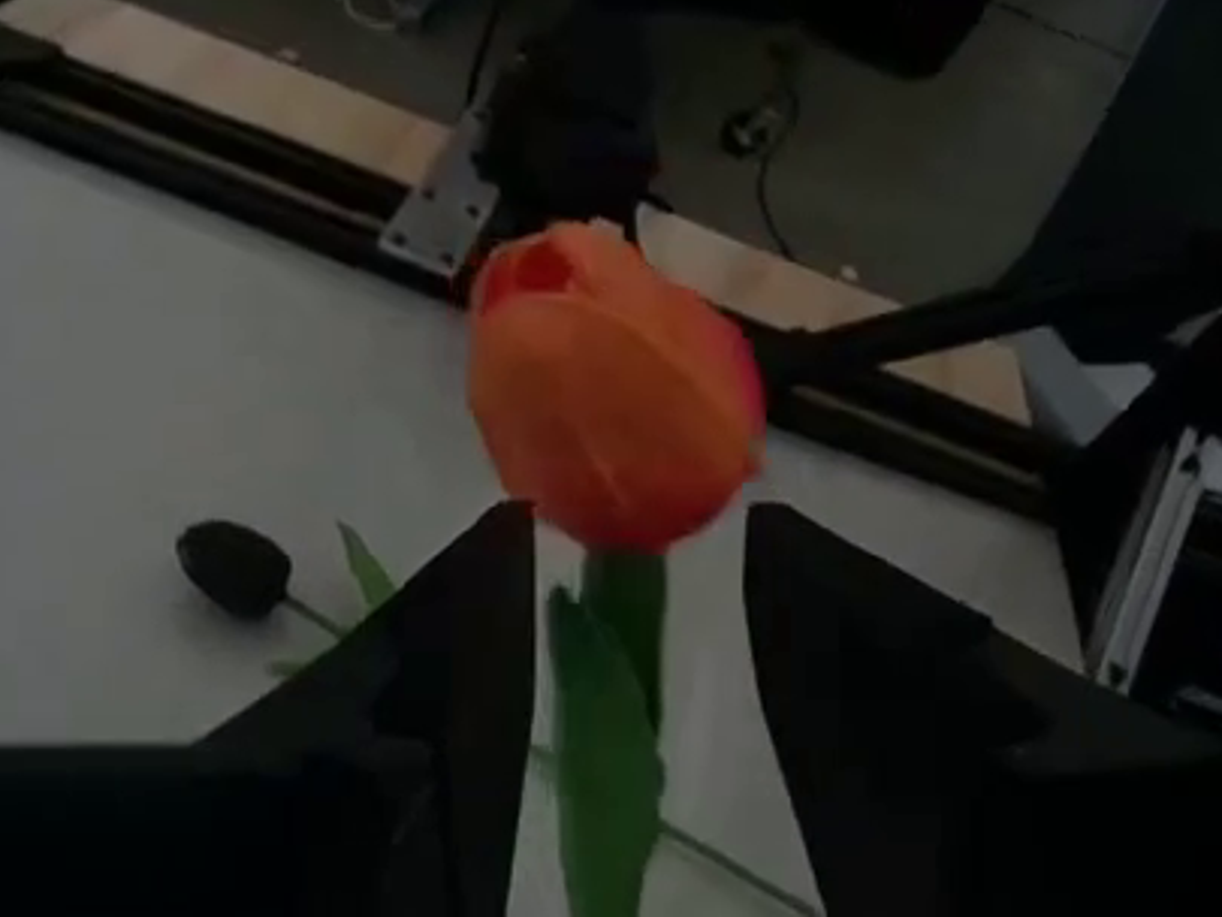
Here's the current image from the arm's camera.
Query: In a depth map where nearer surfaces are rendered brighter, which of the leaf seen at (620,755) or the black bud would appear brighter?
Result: the leaf
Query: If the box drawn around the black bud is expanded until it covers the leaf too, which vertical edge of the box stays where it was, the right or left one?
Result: left
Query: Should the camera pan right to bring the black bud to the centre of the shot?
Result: no
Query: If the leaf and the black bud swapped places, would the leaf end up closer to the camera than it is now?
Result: no
